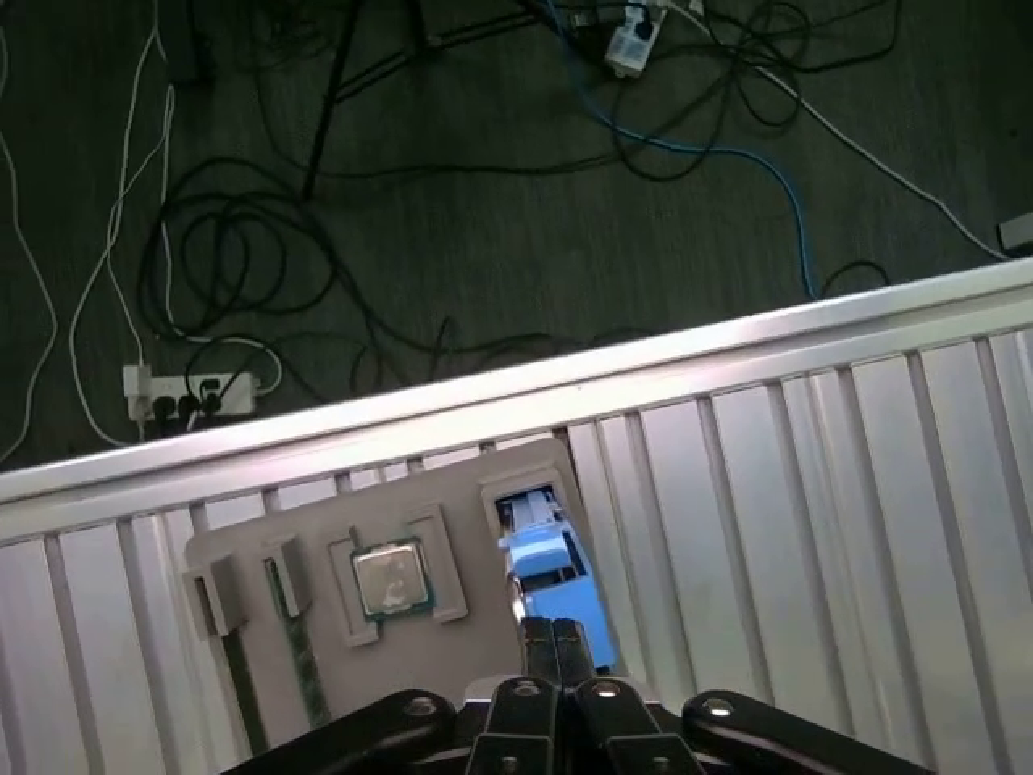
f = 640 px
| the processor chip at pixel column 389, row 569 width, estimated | 3 centimetres. |
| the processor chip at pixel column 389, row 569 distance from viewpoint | 32 centimetres. |
